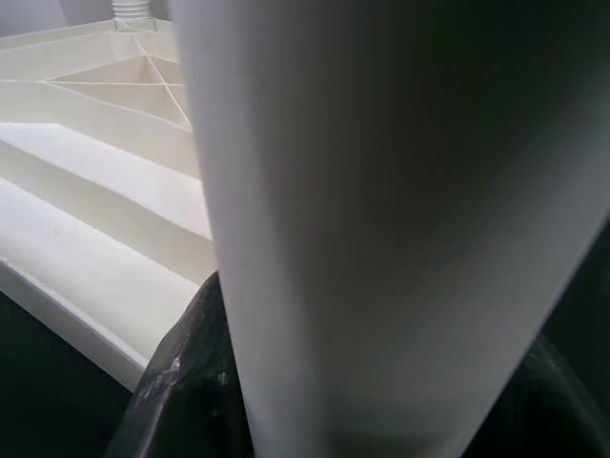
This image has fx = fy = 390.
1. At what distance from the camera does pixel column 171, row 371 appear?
Roughly 58 millimetres.
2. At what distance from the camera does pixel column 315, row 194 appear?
Roughly 47 millimetres.
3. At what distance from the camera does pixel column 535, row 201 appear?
Roughly 47 millimetres.
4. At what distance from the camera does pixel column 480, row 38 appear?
Roughly 37 millimetres.
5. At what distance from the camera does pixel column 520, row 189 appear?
Roughly 46 millimetres.
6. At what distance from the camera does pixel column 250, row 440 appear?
Roughly 62 millimetres.
